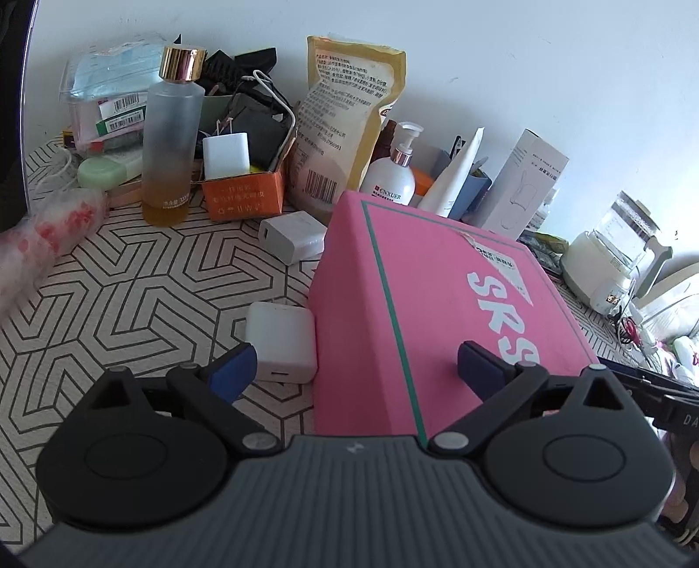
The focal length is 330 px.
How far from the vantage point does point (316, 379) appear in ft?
0.729

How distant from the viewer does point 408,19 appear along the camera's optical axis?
1.234 feet

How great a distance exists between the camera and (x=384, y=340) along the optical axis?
14.9cm

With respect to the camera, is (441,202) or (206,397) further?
(441,202)

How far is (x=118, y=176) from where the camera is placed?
0.266 m

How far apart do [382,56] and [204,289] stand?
0.271 metres

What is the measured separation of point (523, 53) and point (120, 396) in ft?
2.092

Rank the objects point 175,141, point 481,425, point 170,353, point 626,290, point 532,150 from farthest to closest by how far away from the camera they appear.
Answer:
point 626,290, point 532,150, point 175,141, point 170,353, point 481,425

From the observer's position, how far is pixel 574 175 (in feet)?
1.871

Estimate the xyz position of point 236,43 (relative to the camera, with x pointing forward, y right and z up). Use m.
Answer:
(0.372, -0.173, 0.336)

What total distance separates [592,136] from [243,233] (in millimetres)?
690

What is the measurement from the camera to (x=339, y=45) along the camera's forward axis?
298mm

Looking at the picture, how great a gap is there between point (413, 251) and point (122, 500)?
195 mm

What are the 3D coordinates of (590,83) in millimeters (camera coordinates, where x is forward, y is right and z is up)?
(432, 465, 368)

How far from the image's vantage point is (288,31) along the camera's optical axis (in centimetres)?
37.5

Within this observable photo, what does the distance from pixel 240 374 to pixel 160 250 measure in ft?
0.728

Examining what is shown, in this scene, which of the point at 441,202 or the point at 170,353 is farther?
the point at 441,202

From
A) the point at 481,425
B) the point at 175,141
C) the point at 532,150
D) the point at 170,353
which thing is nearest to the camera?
the point at 481,425

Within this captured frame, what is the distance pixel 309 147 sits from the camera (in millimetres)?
351

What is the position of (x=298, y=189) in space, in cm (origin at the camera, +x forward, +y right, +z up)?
(37.4, -6.6, 9.6)

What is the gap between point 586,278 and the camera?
1.703 feet

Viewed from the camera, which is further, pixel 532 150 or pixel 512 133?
pixel 512 133

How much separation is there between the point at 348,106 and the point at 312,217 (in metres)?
0.128
